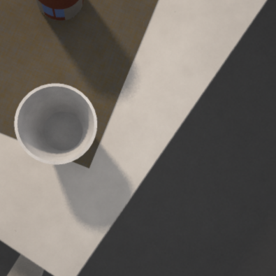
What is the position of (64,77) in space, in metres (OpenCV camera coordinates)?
(-0.103, -0.084, 0.341)

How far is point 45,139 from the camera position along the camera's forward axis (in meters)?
0.324

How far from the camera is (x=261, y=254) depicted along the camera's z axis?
1.208 metres

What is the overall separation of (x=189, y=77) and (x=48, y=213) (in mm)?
283

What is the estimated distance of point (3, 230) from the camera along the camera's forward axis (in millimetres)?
311

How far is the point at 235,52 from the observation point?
124.7 centimetres

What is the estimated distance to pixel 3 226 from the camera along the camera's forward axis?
1.020 feet

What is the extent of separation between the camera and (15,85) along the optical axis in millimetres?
325

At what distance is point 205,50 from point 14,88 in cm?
28.4

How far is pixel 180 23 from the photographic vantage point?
38.4 cm

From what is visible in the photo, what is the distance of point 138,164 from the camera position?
1.170 ft

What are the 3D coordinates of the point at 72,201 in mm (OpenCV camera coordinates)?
(-91, 89, 333)

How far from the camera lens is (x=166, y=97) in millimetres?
372

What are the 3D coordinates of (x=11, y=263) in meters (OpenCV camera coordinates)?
(-0.529, 0.524, 0.966)
